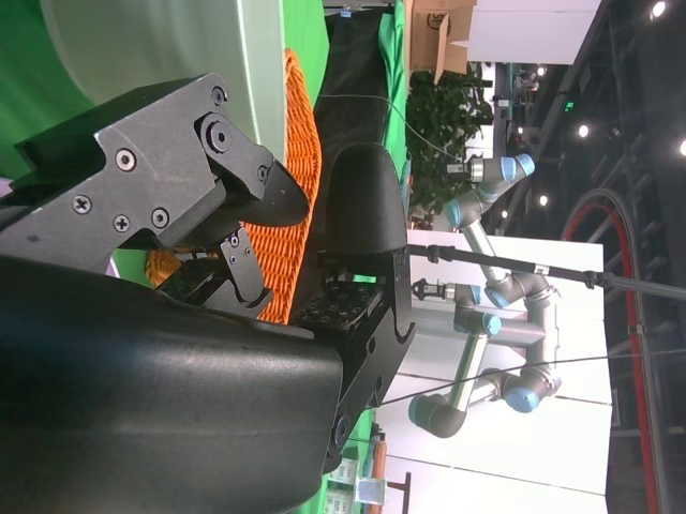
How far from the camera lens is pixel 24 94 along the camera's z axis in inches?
9.14

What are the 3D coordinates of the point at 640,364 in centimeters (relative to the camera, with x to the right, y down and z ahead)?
(263.6, 98.4, 371.9)

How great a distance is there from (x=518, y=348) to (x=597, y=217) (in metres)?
3.76

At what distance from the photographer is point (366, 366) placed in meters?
0.11

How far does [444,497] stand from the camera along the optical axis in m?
1.81

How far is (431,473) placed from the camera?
1.86 meters

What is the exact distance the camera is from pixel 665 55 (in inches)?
139.77

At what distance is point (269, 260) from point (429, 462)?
1.74 m

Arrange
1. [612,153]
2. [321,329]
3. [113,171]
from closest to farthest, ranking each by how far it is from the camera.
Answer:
[113,171] < [321,329] < [612,153]

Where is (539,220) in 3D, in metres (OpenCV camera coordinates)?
(2.680, -0.501, 5.815)

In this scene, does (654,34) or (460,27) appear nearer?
(460,27)

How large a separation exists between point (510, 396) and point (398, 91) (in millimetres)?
1185

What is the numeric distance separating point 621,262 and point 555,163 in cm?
174.4

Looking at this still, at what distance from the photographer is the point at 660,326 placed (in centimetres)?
380.1

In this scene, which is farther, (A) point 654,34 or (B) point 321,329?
(A) point 654,34

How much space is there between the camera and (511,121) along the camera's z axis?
17.848 ft

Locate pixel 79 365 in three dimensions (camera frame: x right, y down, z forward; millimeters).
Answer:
(-35, 14, 54)

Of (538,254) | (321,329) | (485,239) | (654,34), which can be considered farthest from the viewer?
(654,34)

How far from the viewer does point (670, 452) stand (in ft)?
11.37

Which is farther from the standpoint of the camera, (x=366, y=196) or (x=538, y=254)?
(x=538, y=254)

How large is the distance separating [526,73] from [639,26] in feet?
4.59

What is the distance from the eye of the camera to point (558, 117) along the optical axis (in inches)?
193.08

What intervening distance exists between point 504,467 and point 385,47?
1754 mm
